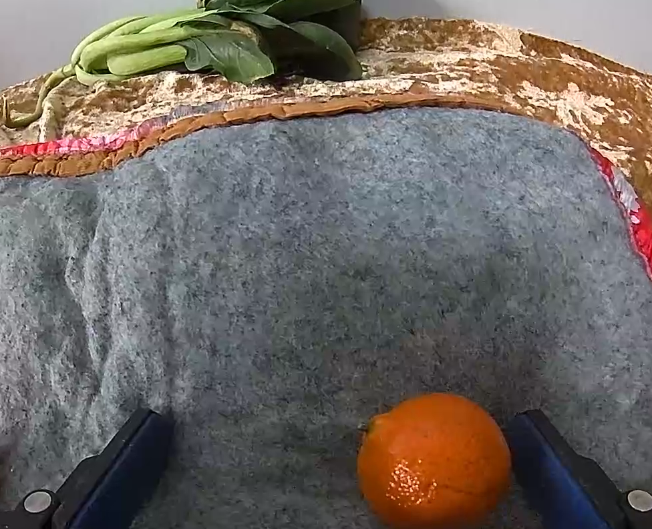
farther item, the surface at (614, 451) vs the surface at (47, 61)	the surface at (47, 61)
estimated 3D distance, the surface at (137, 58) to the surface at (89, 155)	95 mm
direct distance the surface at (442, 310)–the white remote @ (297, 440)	no white remote in this image
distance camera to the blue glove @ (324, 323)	blue glove not visible
